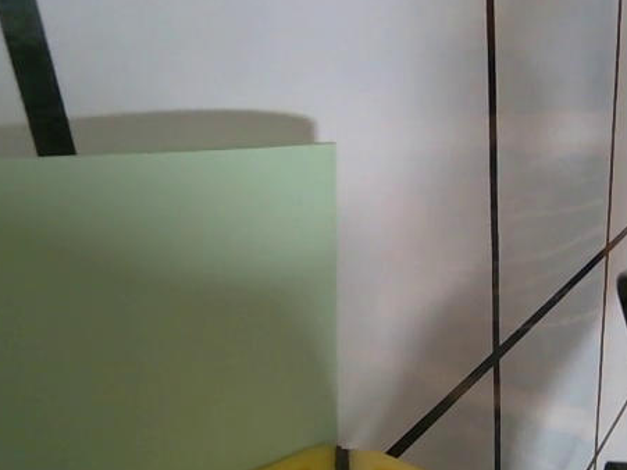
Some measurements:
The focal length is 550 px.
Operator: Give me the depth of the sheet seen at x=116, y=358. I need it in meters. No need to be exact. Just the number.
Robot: 0.06
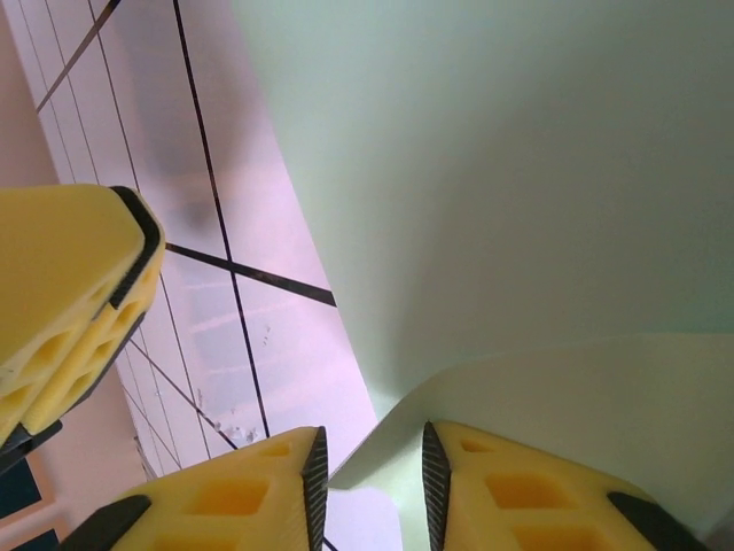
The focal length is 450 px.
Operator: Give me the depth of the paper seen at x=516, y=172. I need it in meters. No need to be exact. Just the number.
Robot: 0.07
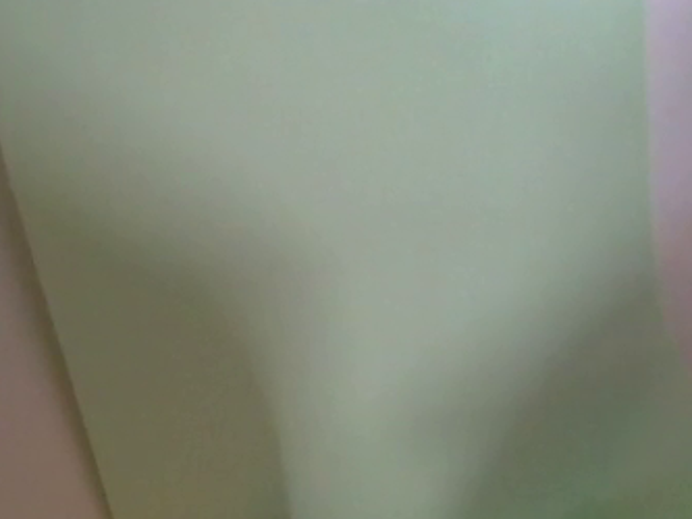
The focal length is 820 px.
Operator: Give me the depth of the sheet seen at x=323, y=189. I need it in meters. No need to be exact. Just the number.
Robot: 0.09
